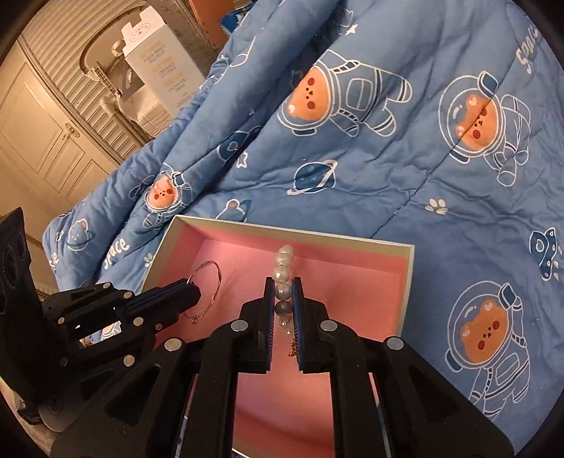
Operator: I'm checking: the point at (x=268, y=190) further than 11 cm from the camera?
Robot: Yep
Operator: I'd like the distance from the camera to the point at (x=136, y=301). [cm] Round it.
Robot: 11 cm
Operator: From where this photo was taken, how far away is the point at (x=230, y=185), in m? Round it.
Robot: 0.25 m
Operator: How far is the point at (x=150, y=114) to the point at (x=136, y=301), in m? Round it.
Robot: 1.07 m
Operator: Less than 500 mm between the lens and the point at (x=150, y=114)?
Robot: Nope
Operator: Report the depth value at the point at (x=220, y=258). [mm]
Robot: 208 mm
